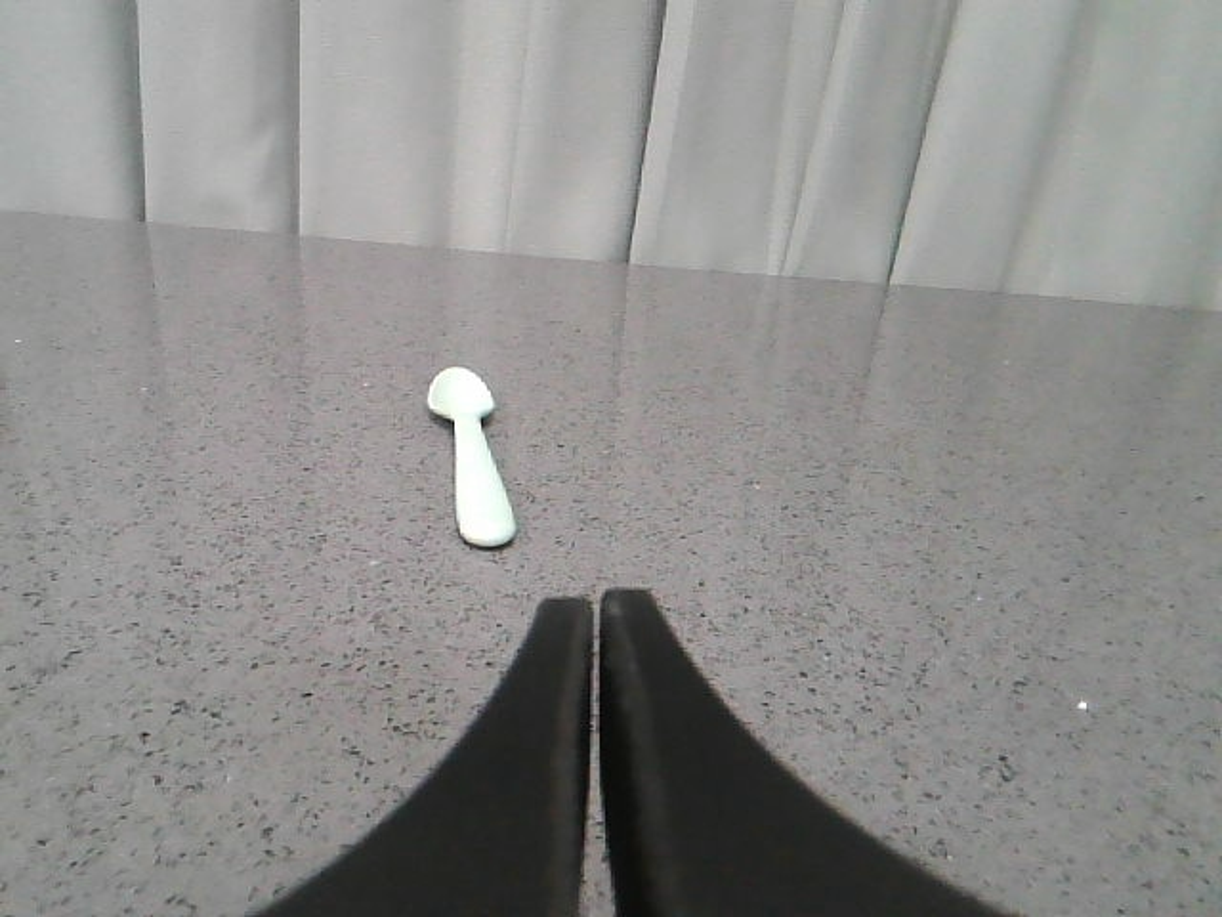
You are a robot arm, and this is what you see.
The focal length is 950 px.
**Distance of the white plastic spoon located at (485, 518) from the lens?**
From where the picture was taken, the white plastic spoon located at (485, 518) is about 0.368 meters away.

